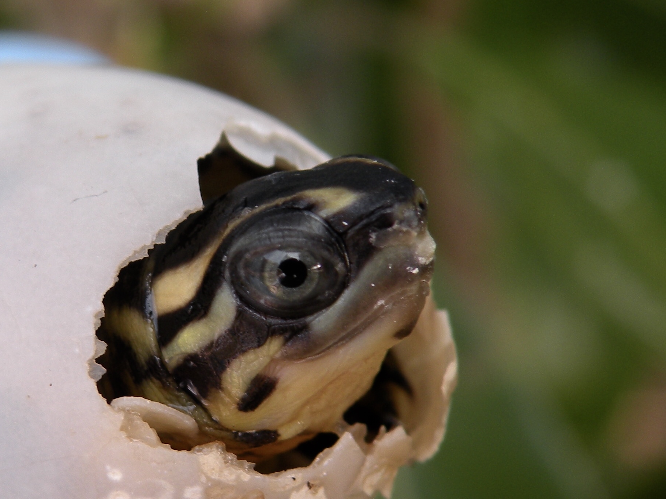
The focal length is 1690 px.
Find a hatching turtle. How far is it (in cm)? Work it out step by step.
Location: (276, 306)
Endpoints: (108, 397), (423, 219)
Span in pixels = sqrt((423 - 108)^2 + (397 - 219)^2) = 362 px
Physical span ≈ 1.9 cm
Depth = focal length * physical span / span in pixels = 1690 * 1.9 / 362 = 8.9 cm
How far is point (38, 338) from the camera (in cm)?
9.1
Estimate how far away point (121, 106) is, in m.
0.097
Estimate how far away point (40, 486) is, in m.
0.092
